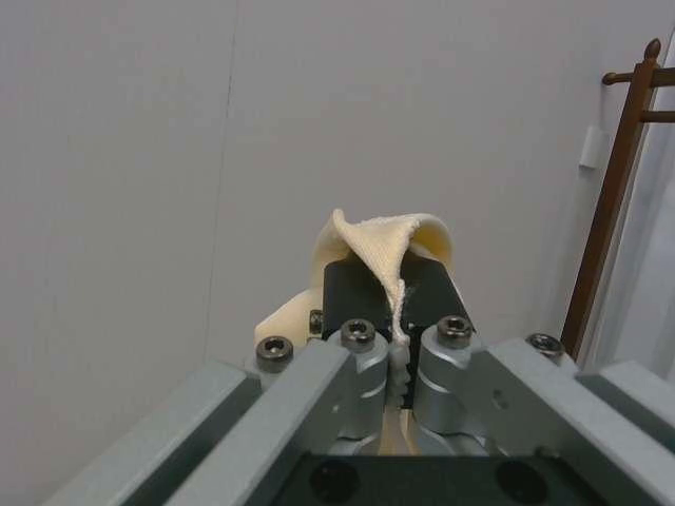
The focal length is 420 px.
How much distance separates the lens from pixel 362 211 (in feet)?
1.940

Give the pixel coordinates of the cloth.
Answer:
(385, 248)

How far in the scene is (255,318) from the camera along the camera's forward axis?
0.530m

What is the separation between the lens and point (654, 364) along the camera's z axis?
3.834 feet
